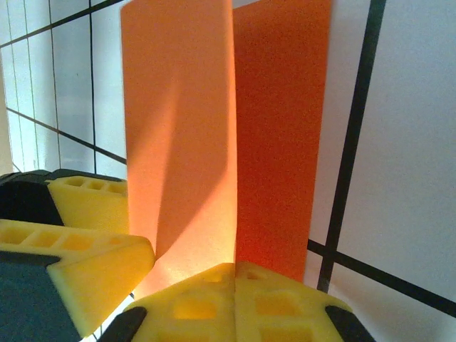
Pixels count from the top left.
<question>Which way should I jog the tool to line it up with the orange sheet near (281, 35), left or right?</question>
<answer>Right.</answer>
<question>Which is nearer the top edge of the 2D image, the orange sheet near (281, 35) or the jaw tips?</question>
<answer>The orange sheet near (281, 35).</answer>
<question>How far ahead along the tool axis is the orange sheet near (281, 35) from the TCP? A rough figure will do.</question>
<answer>Around 37 millimeters.</answer>
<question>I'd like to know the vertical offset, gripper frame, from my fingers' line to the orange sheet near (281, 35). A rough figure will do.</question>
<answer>72 millimeters up.</answer>
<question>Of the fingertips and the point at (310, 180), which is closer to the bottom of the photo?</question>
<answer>The fingertips.</answer>
